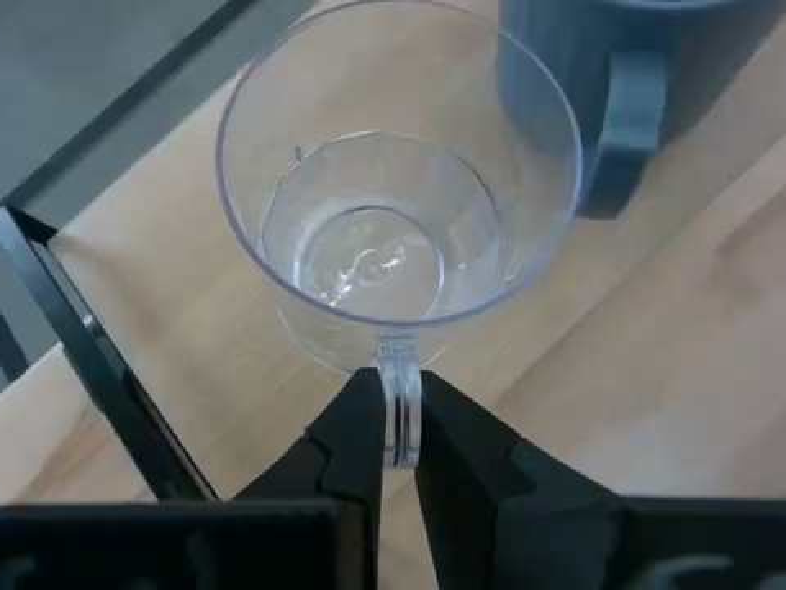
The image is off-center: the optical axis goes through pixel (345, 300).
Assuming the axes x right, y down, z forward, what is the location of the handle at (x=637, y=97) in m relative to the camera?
(0.077, -0.053, 0.138)
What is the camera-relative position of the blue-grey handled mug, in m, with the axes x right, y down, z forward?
(0.080, -0.065, 0.140)
